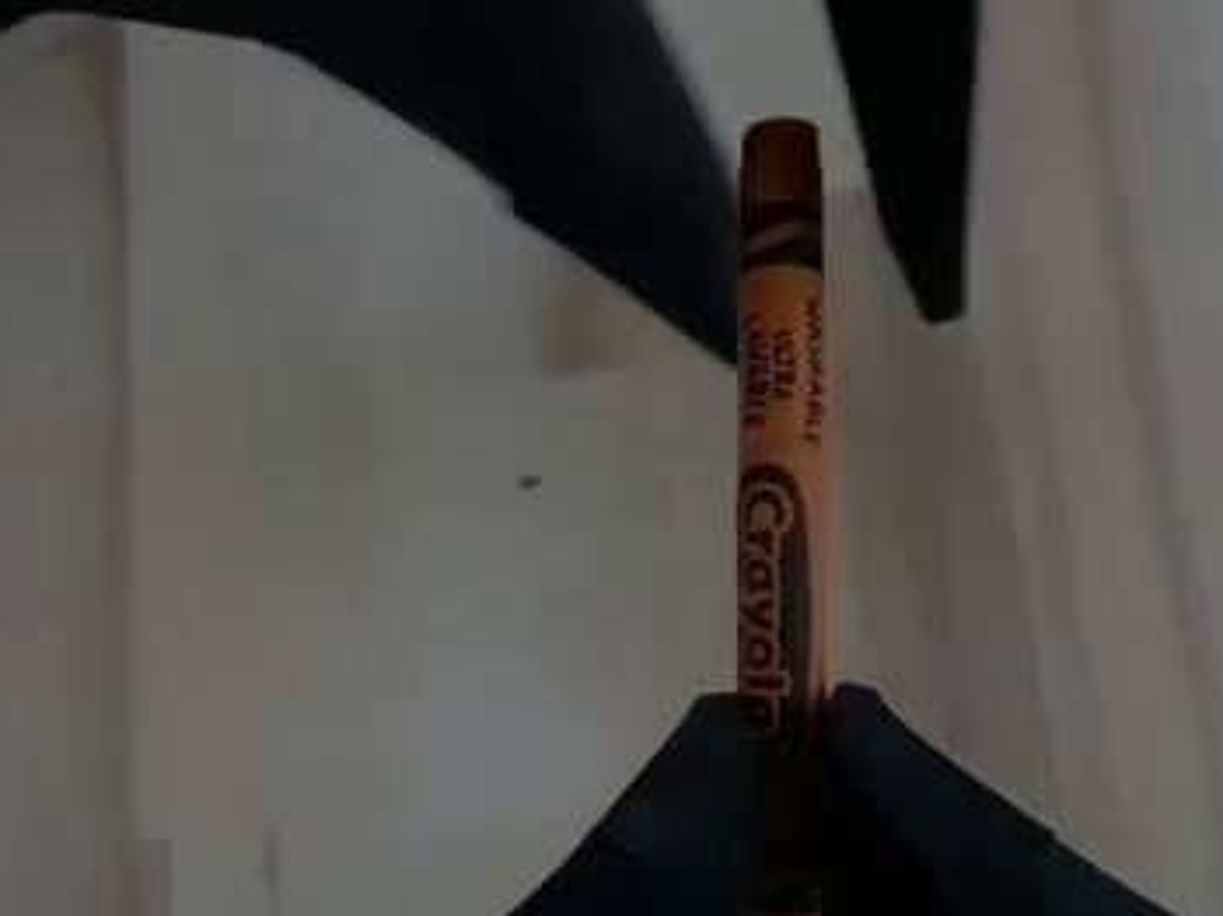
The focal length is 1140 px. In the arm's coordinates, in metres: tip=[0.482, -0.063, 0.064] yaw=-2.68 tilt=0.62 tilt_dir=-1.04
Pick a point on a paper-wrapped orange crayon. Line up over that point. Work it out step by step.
Paper-wrapped orange crayon: at (777, 512)
Going straight down, the gripper lands at: (758, 783)
Offset right in the picture ~ 0.000 m
Offset up in the picture ~ 0.019 m
Picture right, in the arm's axes = (cos(yaw), sin(yaw)) = (cos(-2.68), sin(-2.68)) = (-0.895, -0.445)
Picture up, in the arm's axes = (-sin(yaw), cos(yaw)) = (0.445, -0.895)
Move = offset right * picture right + offset up * picture up = 0.000 * (-0.895, -0.445) + 0.019 * (0.445, -0.895) = (0.008, -0.017) m
New position = tip + move = (0.482, -0.063) + (0.008, -0.017) = (0.490, -0.080) m
Distance to move = sqrt(0.008**2 + (-0.017)**2) = 0.019 m
Lined up before moving (within 0.02 m)? 0.019 < 0.02, so yes
